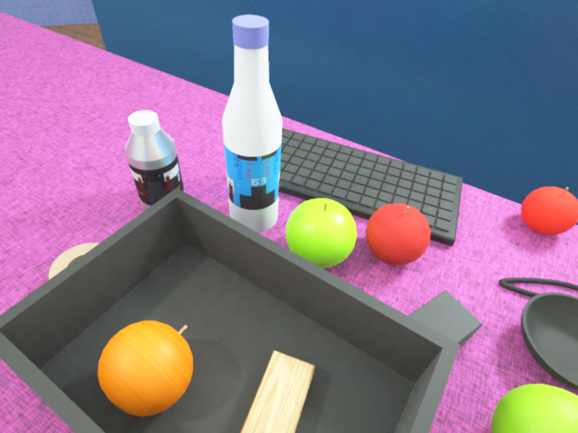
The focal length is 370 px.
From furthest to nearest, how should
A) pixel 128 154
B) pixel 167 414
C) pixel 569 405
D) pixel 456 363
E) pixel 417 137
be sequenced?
pixel 417 137 → pixel 128 154 → pixel 456 363 → pixel 167 414 → pixel 569 405

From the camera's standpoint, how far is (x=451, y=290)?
0.412 metres

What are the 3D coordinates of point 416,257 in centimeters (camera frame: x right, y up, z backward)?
(13.7, -4.4, -40.2)

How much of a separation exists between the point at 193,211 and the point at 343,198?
197 mm

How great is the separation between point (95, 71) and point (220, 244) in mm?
543

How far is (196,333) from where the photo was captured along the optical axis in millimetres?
358

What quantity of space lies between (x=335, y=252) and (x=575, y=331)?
0.835 feet

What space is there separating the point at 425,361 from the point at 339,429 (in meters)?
0.091

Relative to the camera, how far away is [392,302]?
398 mm

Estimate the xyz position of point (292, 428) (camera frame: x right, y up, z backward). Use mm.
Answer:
(3, -161, -284)

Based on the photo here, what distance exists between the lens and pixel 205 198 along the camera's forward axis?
19.35 inches

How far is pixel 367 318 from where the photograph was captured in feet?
1.044

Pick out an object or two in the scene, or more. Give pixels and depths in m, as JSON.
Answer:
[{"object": "keyboard", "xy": [368, 182], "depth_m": 0.512}, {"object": "bottle", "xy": [252, 129], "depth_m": 0.352}]

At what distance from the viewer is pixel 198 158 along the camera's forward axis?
550 mm

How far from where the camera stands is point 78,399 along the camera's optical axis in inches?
12.28

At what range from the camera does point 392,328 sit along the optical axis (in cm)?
30.6

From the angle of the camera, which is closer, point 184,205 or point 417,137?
point 184,205

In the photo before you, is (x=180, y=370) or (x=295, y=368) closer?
(x=180, y=370)
